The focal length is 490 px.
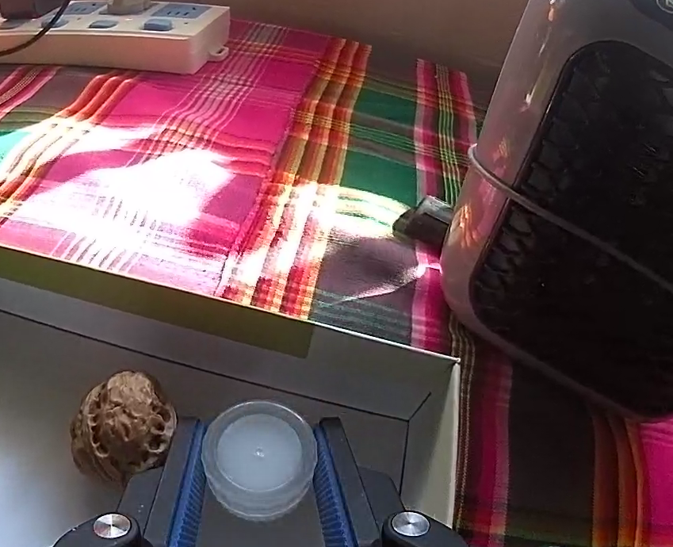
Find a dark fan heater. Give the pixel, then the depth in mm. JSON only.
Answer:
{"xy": [647, 223], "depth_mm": 111}

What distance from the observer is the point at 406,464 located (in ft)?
0.428

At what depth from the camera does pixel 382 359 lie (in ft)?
0.398

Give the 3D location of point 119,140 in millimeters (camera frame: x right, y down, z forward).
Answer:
(-103, -67, 215)

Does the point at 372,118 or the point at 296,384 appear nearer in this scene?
the point at 296,384

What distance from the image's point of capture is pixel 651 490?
0.473ft

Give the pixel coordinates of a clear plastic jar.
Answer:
(258,457)

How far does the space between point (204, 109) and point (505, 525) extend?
23.6cm

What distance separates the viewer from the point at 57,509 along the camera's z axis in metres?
0.103

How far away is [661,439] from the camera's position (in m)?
0.162

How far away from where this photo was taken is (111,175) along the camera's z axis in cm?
19.5

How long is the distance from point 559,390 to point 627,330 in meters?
0.044

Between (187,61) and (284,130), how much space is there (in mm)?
84

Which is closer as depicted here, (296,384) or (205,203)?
(296,384)

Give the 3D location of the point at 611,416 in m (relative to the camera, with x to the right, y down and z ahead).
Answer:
(0.109, 0.052, 0.163)

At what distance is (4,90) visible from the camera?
0.800 feet

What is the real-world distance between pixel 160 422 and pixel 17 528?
0.176 feet

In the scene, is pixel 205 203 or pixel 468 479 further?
pixel 205 203

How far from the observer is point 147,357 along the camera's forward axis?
13.7 cm
